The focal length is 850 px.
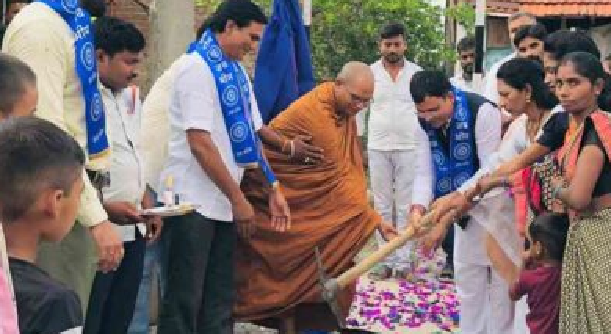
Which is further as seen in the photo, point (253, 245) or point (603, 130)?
point (253, 245)

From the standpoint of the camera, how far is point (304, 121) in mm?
4934

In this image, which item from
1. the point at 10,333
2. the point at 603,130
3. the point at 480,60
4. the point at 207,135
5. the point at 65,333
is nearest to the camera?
the point at 10,333

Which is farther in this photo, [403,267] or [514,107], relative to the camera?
[403,267]

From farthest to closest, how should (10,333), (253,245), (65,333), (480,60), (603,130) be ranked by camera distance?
(480,60) → (253,245) → (603,130) → (65,333) → (10,333)

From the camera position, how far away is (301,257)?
490 cm

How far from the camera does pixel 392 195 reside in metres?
7.26

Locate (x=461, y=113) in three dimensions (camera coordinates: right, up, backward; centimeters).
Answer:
(90, 31, -486)

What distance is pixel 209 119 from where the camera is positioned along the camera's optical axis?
4053 mm

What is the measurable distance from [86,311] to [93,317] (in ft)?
0.29

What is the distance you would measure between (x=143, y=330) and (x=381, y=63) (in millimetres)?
3444

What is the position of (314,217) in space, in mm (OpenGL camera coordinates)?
(51, -291, -4944)

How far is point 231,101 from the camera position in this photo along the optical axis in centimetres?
413

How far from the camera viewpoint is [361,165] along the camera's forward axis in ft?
16.8

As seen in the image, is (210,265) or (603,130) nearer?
(603,130)

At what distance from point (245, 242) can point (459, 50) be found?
4594 millimetres

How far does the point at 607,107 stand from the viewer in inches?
144

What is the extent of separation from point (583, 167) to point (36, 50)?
2.07 meters

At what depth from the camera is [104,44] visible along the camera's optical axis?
12.3 feet

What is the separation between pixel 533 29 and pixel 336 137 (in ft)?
6.32

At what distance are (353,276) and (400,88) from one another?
3037 mm

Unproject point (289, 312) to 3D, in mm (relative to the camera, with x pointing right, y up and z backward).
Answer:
(-94, -851, -4994)

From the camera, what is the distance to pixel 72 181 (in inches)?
83.8
